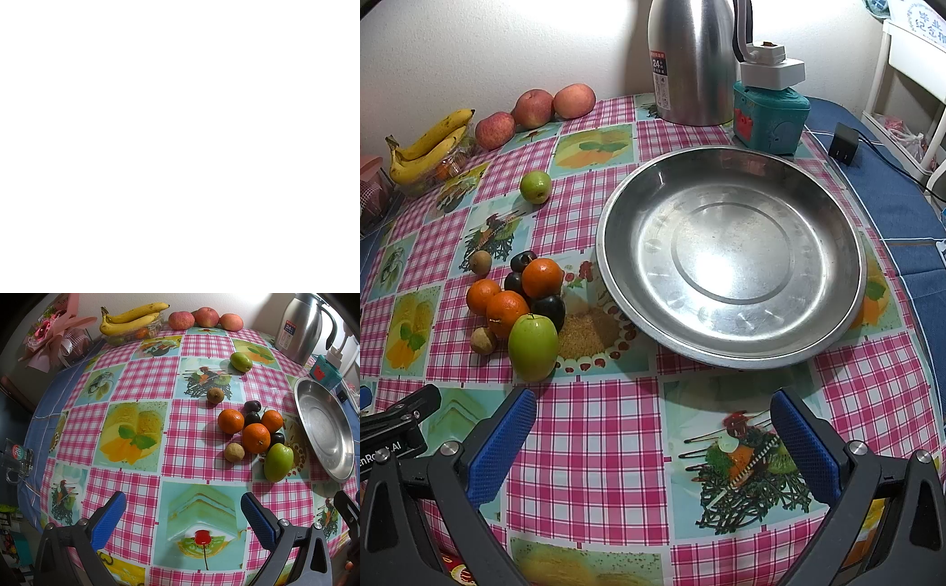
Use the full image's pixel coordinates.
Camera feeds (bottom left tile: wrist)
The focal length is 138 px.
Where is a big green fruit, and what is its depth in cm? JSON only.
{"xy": [278, 462], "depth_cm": 13.6}
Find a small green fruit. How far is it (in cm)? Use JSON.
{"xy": [240, 362], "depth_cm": 19.9}
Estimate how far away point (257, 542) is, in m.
0.13
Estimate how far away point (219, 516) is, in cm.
15.4
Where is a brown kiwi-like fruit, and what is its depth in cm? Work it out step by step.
Location: (234, 452)
Edge pixels: (229, 462), (238, 444)
Size in the image = √((238 - 229)² + (462 - 444)²) = 20 px
True size ≈ 2.5 cm
Distance = focal length × true size / size in the image = 138 × 2.5 / 20 = 17.2 cm
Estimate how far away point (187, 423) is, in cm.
19.9
